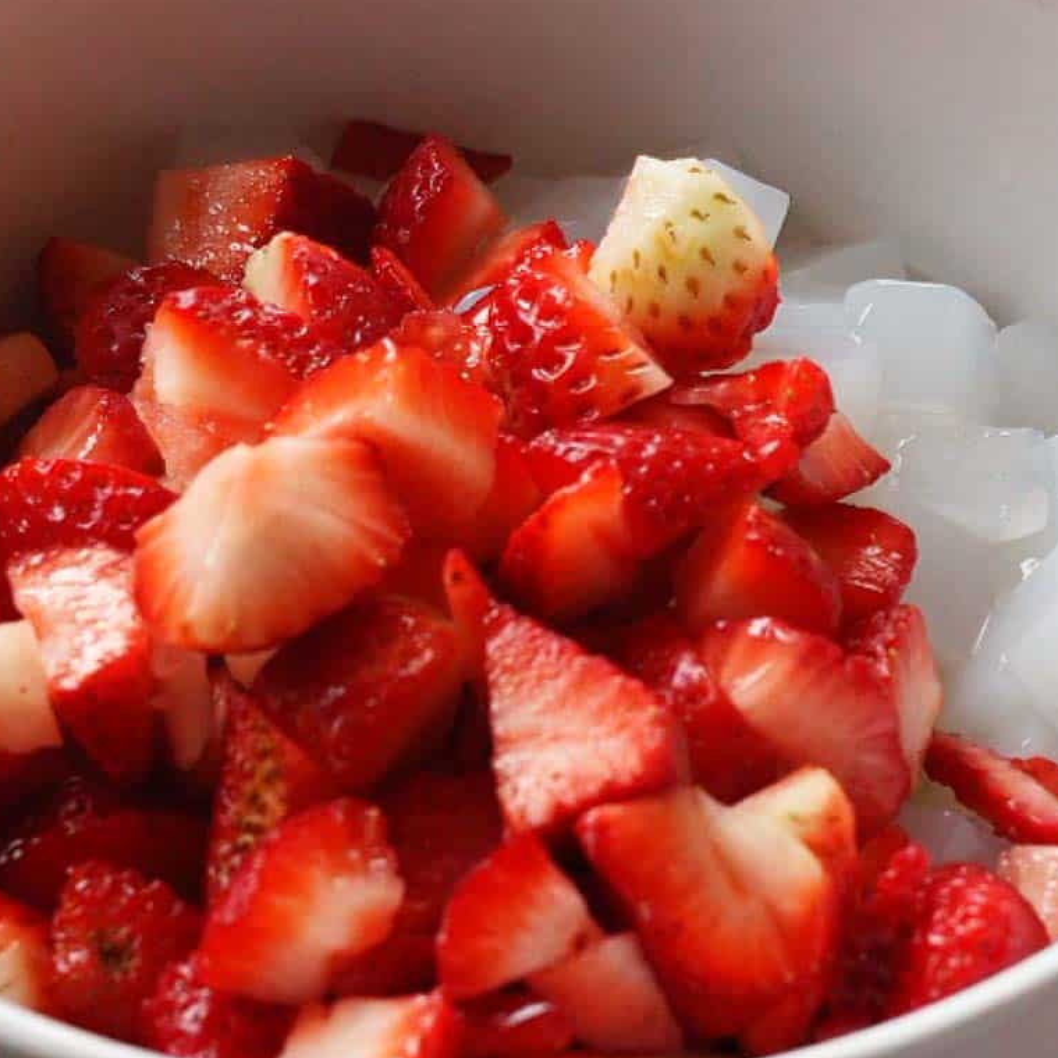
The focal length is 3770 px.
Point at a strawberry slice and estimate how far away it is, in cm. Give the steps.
Position in the image: (731, 891)
Edges: (585, 816), (835, 948)
Apparent size = sqrt((835 - 585)^2 + (948 - 816)^2) = 283 px
True size: about 2.7 cm
Distance = focal length * true size / apparent size = 3770 * 2.7 / 283 = 36.0 cm
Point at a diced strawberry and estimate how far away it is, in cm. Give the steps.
Position in the image: (266, 543)
Edges: (139, 611), (384, 480)
Apparent size = sqrt((384 - 139)^2 + (611 - 480)^2) = 278 px
True size: about 2.7 cm
Distance = focal length * true size / apparent size = 3770 * 2.7 / 278 = 36.6 cm
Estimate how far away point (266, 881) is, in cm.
35.4
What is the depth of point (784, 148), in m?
0.457
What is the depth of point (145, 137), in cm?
45.4
